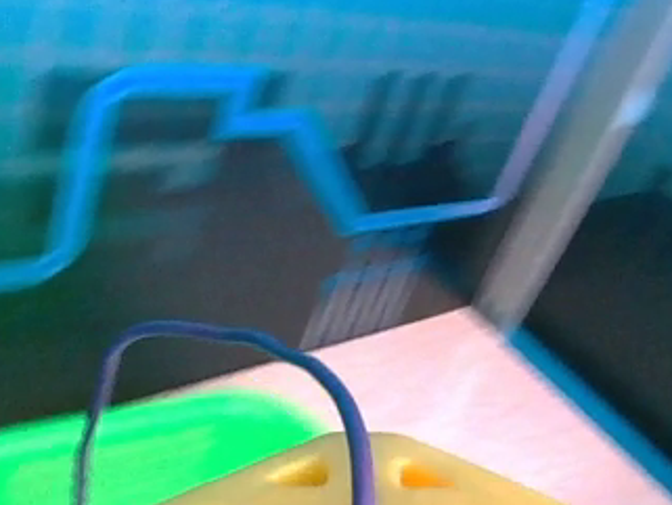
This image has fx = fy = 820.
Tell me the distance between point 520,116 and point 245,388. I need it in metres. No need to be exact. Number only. 0.36
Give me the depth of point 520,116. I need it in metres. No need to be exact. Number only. 0.77
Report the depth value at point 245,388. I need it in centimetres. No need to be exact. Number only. 72
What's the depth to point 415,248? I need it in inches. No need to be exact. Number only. 31
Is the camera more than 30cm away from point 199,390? yes
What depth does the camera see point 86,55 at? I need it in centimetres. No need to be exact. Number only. 45
